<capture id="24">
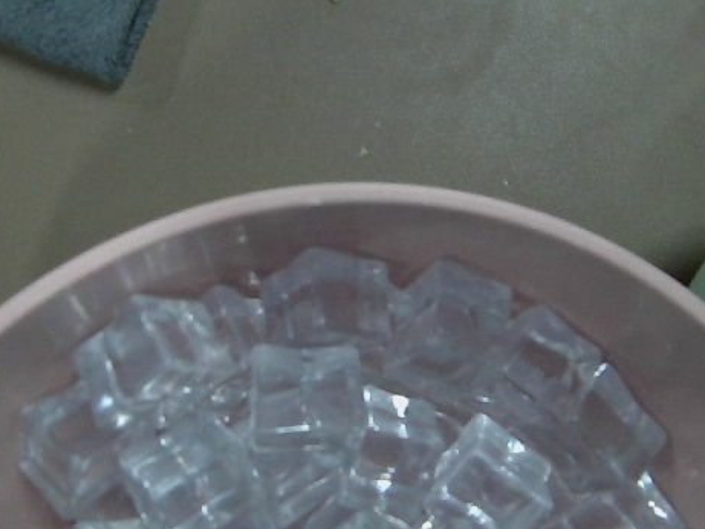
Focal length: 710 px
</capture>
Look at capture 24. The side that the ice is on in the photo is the right.
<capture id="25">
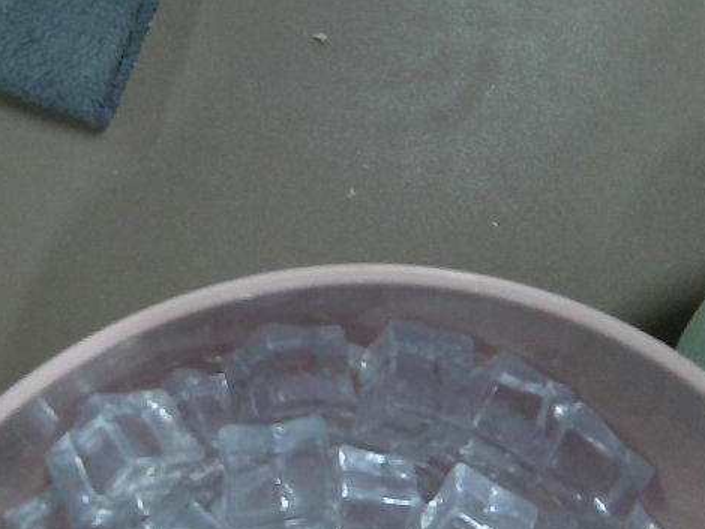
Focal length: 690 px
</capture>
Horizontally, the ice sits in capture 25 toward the left.
